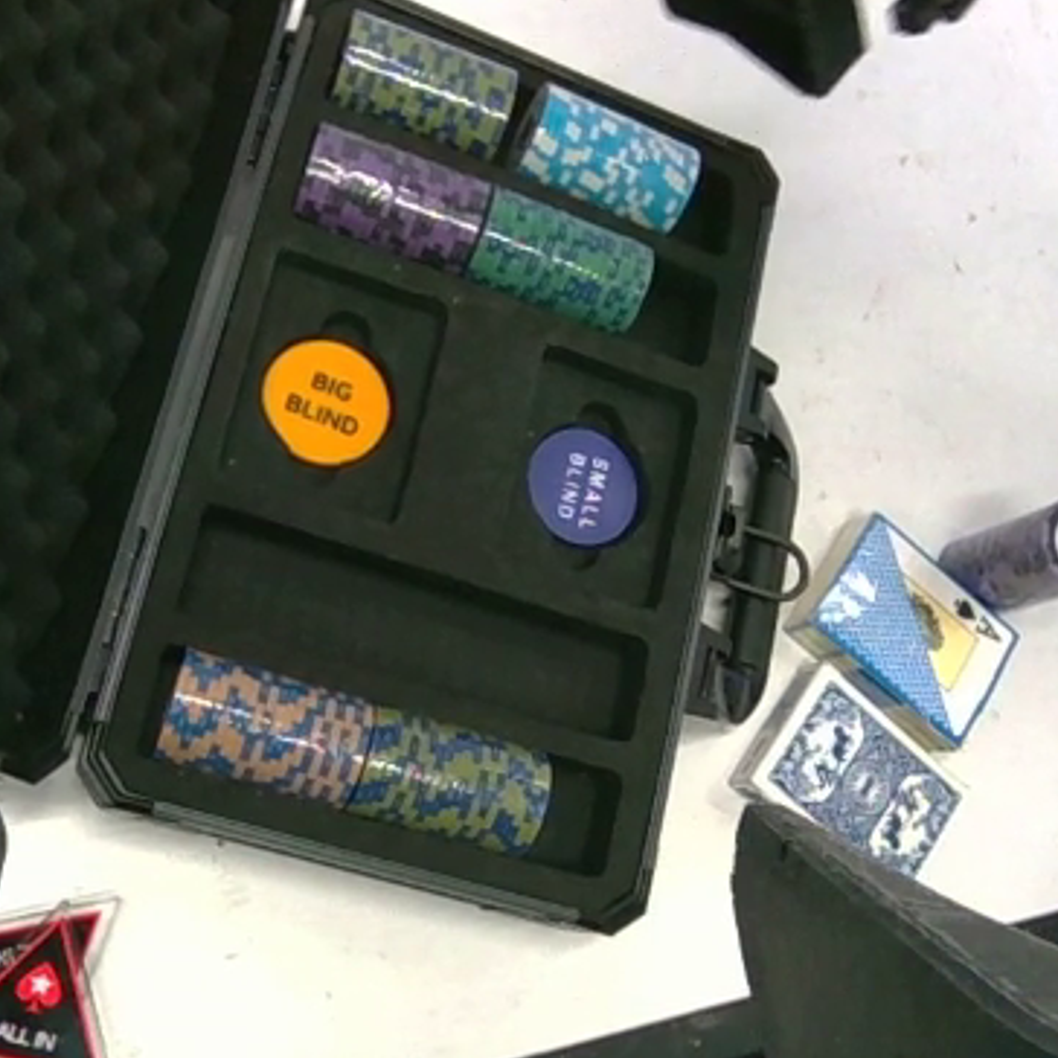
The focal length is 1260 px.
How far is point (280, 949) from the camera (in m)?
0.47
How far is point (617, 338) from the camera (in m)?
0.49
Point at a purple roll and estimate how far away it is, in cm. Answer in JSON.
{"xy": [388, 199], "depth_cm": 45.9}
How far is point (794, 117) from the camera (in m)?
0.60
